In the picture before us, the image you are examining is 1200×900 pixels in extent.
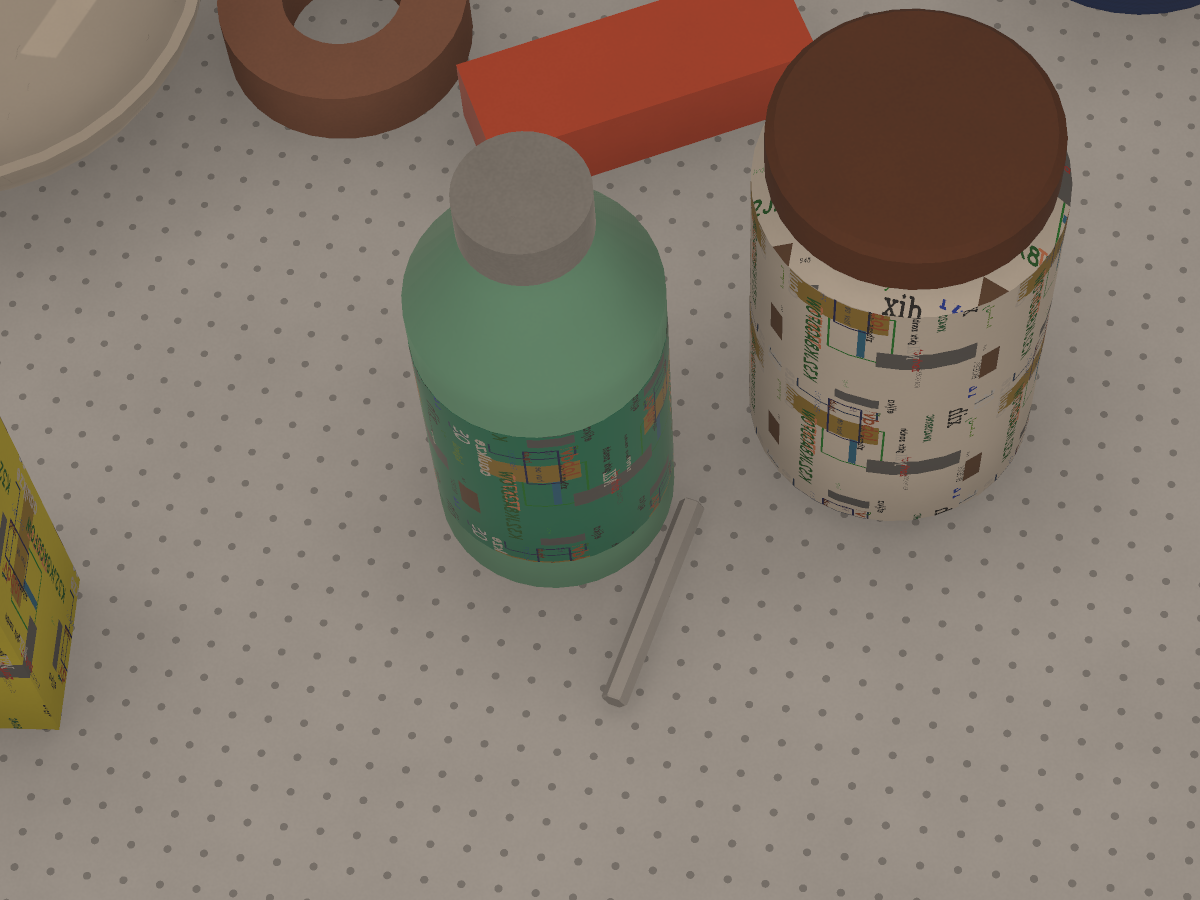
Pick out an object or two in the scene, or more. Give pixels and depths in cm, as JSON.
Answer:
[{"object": "jar", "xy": [903, 260], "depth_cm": 60.5}]

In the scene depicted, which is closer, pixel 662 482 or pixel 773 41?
pixel 662 482

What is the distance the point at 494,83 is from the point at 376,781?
7.29 inches

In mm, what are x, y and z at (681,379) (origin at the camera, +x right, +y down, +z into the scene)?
(21, -18, 736)

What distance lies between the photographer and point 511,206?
60.2cm

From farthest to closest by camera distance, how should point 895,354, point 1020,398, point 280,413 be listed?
point 280,413
point 1020,398
point 895,354

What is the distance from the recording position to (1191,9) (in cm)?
78.0

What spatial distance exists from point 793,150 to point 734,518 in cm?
13.0

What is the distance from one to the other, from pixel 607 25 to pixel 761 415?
0.393 ft

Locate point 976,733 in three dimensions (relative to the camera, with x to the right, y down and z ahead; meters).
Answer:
(0.089, 0.067, 0.690)

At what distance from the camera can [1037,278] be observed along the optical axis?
62.9 cm

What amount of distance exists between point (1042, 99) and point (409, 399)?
0.20m

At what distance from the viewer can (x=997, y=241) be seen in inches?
23.84

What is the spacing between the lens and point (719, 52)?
752 millimetres

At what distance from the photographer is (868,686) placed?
0.70 m

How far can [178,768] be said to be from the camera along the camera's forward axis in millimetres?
694

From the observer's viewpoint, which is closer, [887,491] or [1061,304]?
[887,491]

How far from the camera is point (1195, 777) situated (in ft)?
2.24
